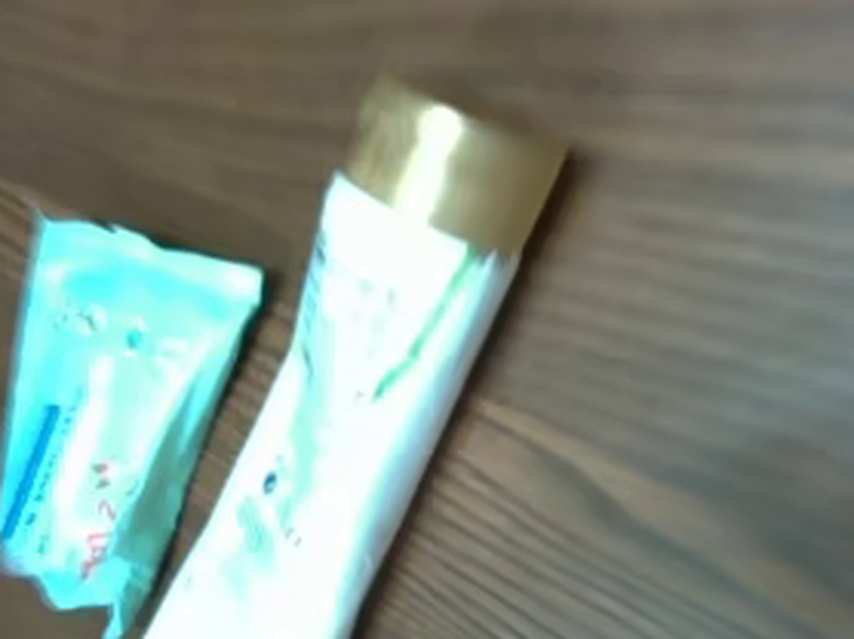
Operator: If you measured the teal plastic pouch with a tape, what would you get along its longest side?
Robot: 0.116m
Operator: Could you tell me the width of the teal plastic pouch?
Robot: 0.061m
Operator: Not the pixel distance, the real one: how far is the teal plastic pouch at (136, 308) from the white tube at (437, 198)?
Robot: 0.117m
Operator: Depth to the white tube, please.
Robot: 0.218m
